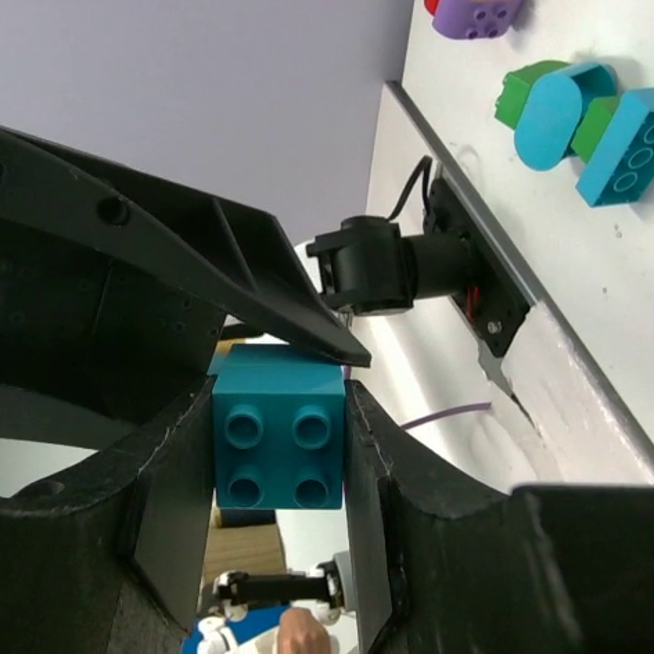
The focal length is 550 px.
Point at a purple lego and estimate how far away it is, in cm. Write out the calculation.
Location: (480, 10)
Edge pixels: (431, 14), (517, 14)
Apparent size = 517 - 431 = 86 px
Actual size ≈ 6.2 cm
Depth = focal length × actual size / apparent size = 550 × 6.2 / 86 = 39.7 cm
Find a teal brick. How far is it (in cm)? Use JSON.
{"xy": [639, 143], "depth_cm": 27.9}
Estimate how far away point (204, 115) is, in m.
0.687
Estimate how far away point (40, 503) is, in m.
0.063
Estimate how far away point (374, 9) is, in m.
0.629
